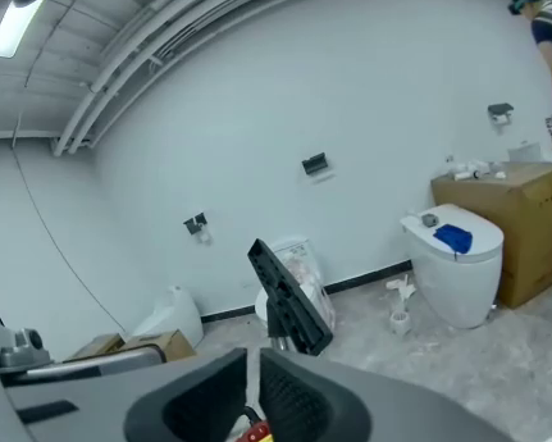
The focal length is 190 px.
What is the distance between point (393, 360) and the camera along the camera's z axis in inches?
29.28

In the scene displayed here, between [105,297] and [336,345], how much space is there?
2.139 metres

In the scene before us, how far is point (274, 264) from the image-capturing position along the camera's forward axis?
0.325m

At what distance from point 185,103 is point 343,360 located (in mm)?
2235

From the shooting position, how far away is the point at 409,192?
134.3 cm

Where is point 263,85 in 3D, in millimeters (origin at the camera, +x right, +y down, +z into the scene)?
(-79, -1055, 1375)

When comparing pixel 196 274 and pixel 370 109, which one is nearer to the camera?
pixel 370 109

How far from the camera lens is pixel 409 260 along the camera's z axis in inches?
55.91

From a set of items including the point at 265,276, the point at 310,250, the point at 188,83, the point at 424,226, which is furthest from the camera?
the point at 188,83

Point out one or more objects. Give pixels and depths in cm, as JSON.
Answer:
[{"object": "nozzle", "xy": [288, 281], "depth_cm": 26.4}]

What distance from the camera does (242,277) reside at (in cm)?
170.4

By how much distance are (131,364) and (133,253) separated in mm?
2384

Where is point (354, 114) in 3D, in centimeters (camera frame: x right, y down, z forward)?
(56.9, -77.8, 131.6)

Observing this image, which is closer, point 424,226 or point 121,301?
point 424,226

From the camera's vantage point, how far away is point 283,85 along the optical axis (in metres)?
1.354

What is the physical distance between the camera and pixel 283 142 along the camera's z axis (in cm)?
144.2

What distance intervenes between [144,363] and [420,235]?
119.7cm

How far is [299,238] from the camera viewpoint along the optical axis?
1.295m
